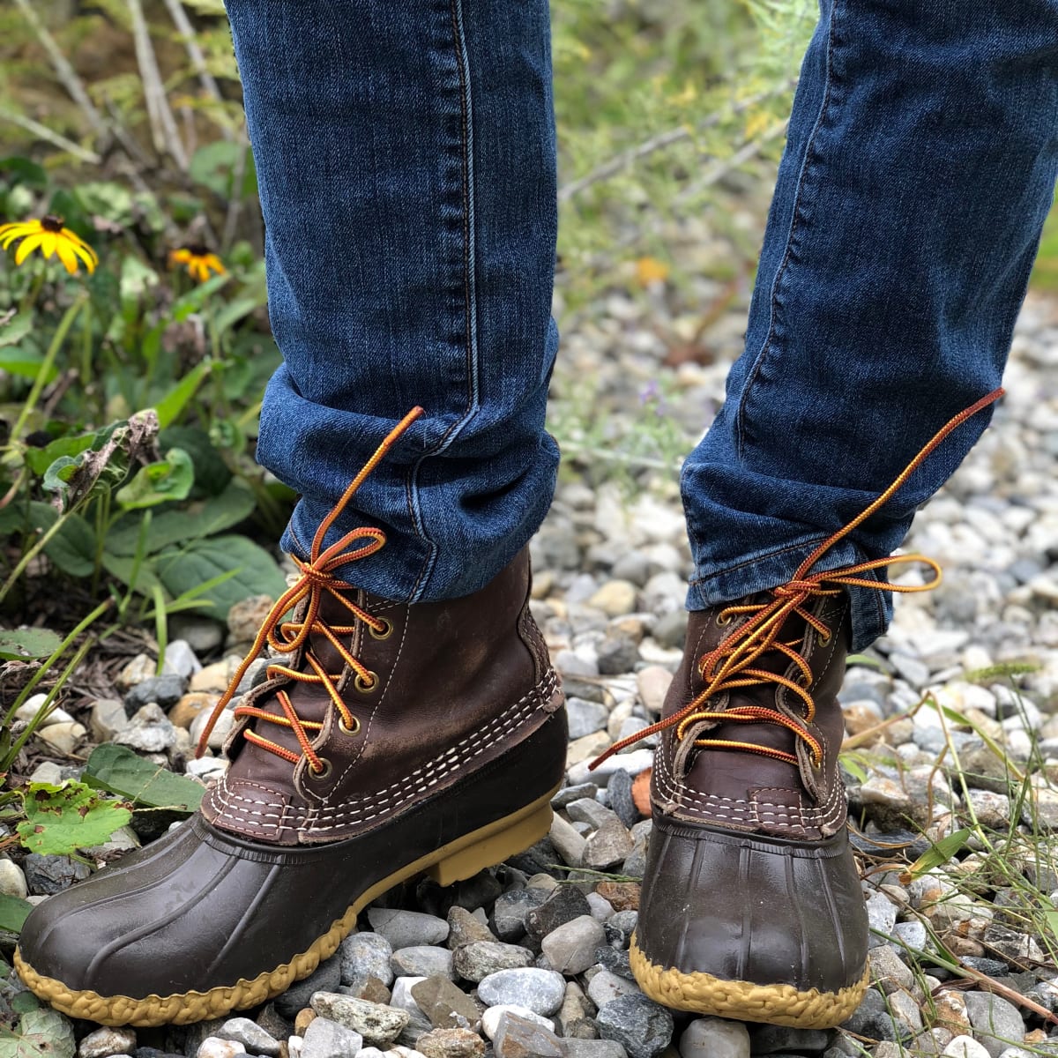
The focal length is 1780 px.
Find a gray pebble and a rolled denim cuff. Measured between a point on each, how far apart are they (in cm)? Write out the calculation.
Gray pebble: at (361, 1017), depth ≈ 83.9 cm
Rolled denim cuff: at (784, 570), depth ≈ 89.0 cm
Offset in the image plane ≈ 29.4 cm
Depth offset = 89.0 − 83.9 = 5.1 cm
Straight-line distance = √(offset in the image plane² + depth offset²) = √(29.4² + 5.1²) = 29.8 cm
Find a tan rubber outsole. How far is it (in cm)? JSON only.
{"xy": [319, 949], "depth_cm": 87.2}
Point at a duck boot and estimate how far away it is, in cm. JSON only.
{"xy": [319, 799], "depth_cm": 87.2}
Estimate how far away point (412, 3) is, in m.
0.766
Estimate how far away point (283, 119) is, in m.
0.800
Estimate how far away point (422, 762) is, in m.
0.903
